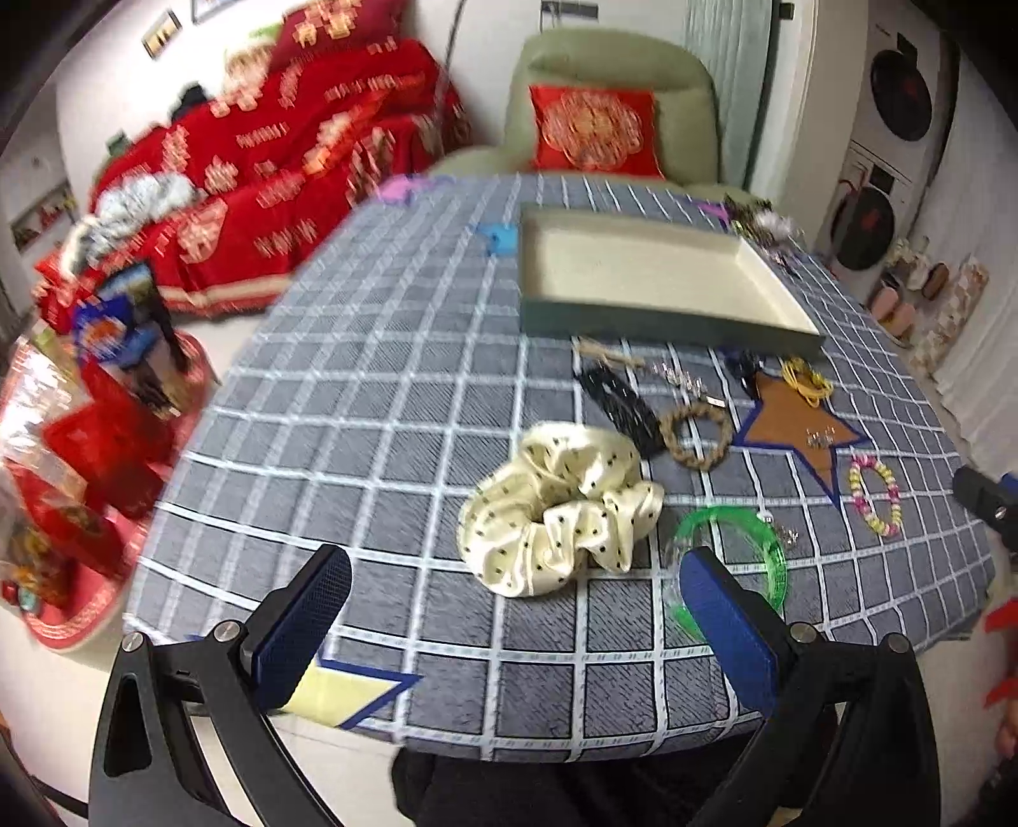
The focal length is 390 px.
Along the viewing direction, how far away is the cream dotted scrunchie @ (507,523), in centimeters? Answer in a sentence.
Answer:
The depth of the cream dotted scrunchie @ (507,523) is 18.1 cm.
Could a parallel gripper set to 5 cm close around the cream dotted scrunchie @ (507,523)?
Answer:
no
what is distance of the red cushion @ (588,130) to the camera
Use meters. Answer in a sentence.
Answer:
From where the picture was taken, the red cushion @ (588,130) is about 0.921 m away.
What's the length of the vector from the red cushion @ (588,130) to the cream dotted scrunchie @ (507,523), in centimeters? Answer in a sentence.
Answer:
In the real scene, the red cushion @ (588,130) and the cream dotted scrunchie @ (507,523) are separated by 124.6 cm, point to point.
